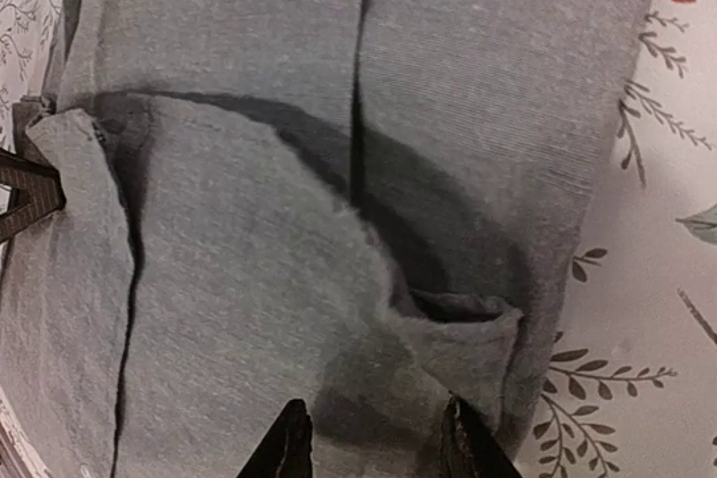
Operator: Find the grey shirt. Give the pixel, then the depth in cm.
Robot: (249, 203), 11.6 centimeters
